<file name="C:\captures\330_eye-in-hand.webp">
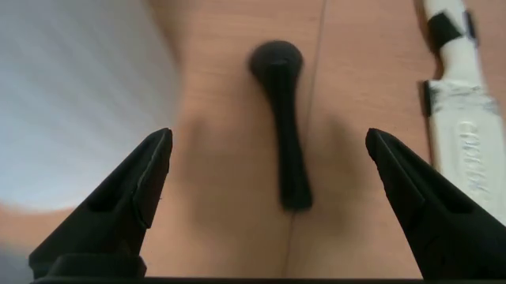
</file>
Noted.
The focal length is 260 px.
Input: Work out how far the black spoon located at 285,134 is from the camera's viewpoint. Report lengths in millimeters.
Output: Around 179 millimeters
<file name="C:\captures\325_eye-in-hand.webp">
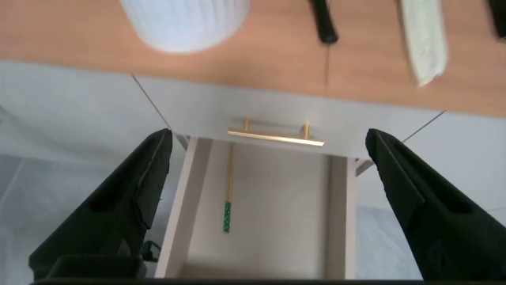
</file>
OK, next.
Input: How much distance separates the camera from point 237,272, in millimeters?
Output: Around 554 millimeters
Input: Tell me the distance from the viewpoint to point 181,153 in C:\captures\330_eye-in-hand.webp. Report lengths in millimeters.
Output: Around 210 millimeters
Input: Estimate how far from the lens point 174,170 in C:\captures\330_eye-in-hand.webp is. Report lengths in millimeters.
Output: Around 206 millimeters
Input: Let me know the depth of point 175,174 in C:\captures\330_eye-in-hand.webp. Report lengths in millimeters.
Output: Around 205 millimeters
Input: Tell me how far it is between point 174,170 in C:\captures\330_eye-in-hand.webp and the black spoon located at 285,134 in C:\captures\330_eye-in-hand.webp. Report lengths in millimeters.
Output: Around 93 millimeters
